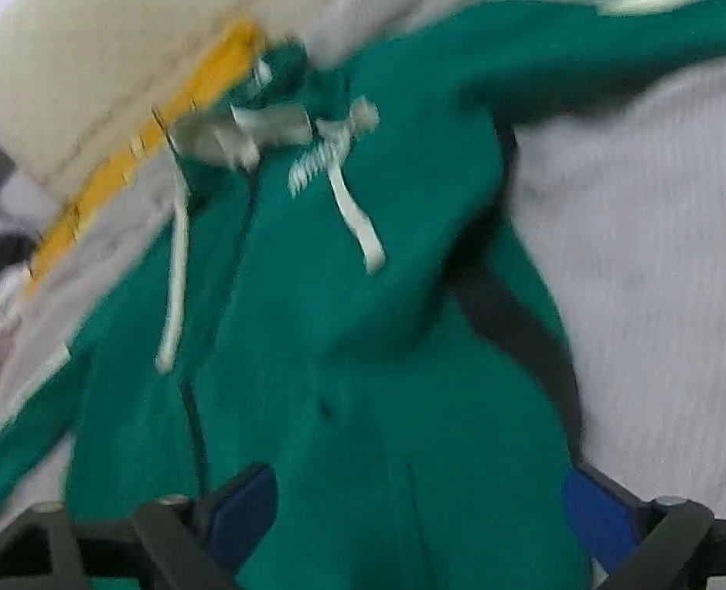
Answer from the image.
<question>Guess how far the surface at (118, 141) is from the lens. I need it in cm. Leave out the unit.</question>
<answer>108.4</answer>
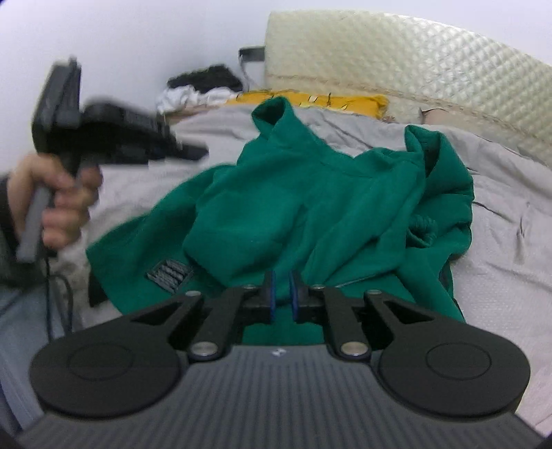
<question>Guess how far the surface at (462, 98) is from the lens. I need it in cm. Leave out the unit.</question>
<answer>76.2</answer>
